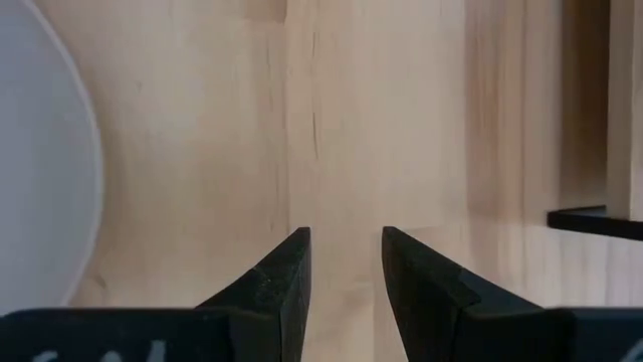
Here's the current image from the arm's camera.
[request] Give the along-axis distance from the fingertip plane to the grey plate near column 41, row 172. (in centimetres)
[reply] 2.2
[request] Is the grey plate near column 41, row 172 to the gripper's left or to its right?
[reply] left
